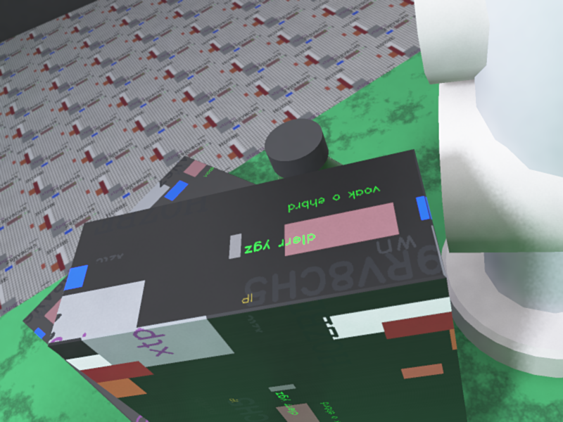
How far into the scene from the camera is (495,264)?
0.344m

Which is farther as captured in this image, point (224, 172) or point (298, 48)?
point (298, 48)

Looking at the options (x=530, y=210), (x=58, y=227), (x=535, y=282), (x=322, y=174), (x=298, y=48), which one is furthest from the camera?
(x=298, y=48)

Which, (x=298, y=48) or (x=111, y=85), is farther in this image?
(x=111, y=85)

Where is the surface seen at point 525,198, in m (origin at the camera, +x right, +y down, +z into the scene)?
(0.114, -0.006, 0.256)

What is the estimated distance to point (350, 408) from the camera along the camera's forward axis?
10.00 inches

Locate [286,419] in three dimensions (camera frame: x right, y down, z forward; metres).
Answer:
(0.002, 0.101, 0.264)

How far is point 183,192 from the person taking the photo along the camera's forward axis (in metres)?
0.481

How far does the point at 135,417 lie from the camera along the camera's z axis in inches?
13.94

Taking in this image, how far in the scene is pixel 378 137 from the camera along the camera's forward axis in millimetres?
539

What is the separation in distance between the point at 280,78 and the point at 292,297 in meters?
2.045

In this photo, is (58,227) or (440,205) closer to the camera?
(440,205)

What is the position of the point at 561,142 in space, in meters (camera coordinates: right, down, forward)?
(0.118, -0.029, 0.230)

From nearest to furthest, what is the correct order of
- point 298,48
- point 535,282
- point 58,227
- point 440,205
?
point 535,282
point 440,205
point 58,227
point 298,48

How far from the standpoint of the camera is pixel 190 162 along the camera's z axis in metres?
0.505

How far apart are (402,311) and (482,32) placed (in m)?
0.112

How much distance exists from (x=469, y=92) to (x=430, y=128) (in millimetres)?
263

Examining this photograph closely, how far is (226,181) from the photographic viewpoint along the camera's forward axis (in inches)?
18.64

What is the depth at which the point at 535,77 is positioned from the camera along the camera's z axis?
0.681 ft

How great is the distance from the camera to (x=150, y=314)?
0.199m

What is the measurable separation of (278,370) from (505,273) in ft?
0.600

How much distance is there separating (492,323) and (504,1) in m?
0.221

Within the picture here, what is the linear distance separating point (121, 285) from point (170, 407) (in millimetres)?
73
